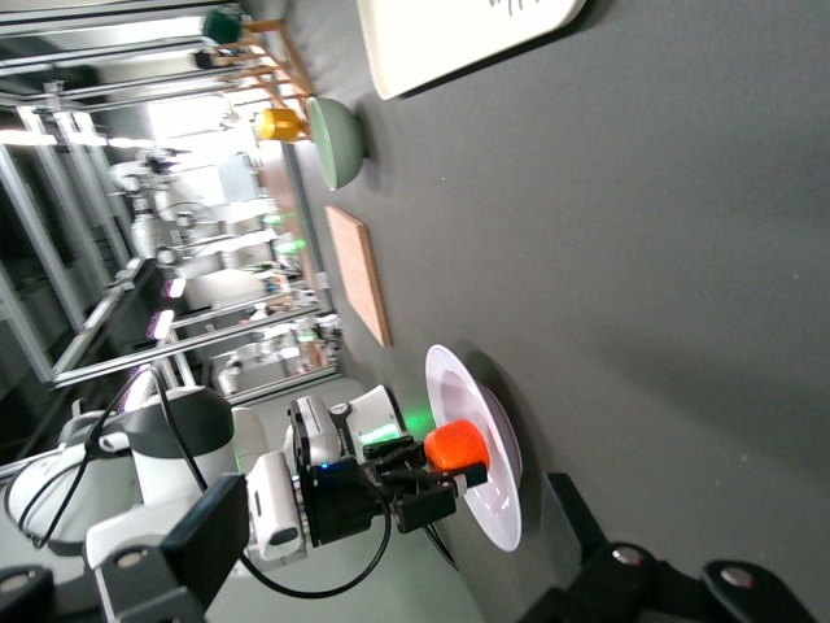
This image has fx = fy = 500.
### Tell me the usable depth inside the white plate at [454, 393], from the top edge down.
2.4 cm.

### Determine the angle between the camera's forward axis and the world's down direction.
76°.

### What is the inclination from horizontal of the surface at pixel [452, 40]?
1°.

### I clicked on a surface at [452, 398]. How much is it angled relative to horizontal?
25°.

